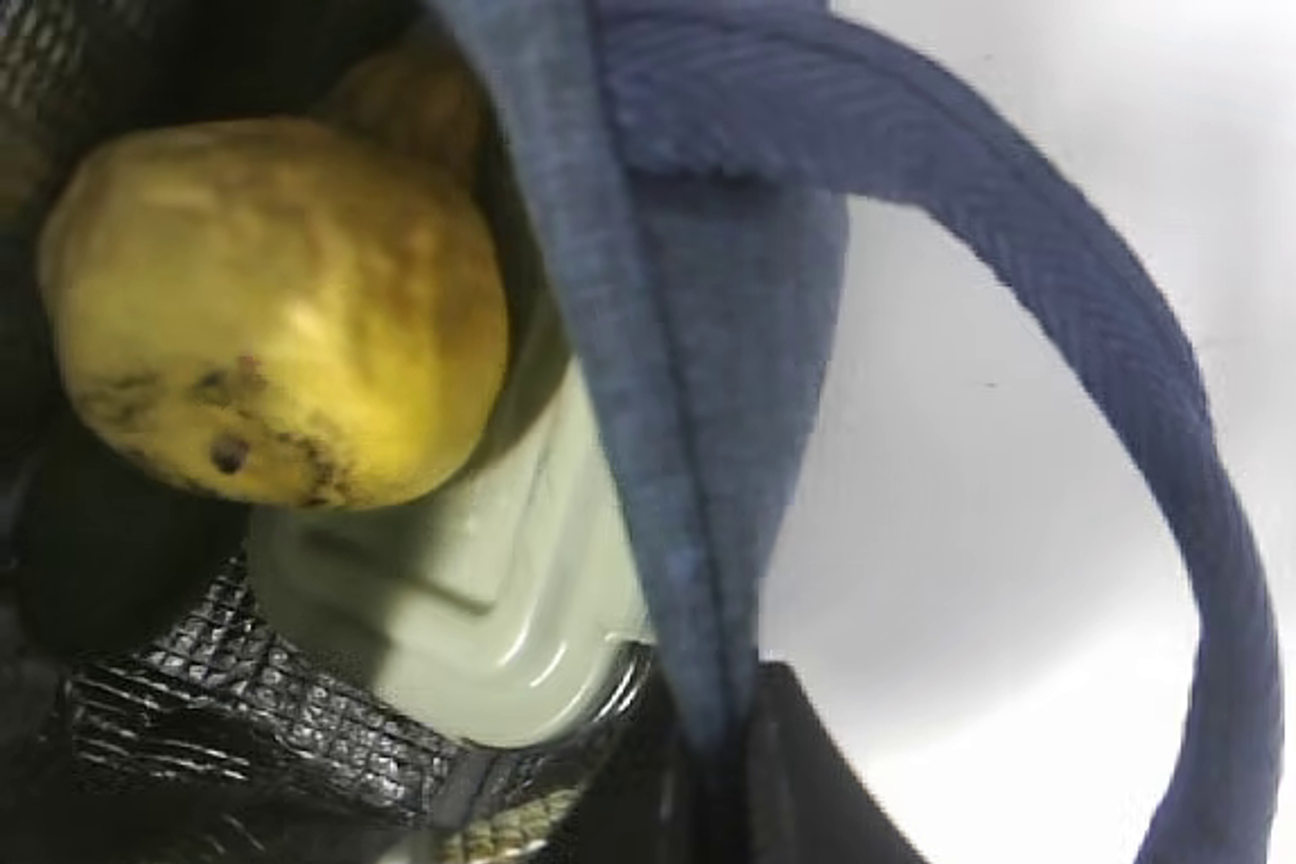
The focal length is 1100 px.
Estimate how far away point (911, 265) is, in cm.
25.8
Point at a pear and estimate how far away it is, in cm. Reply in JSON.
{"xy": [274, 305], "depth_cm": 17.2}
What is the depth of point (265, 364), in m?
0.17
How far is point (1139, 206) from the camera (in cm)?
23.9
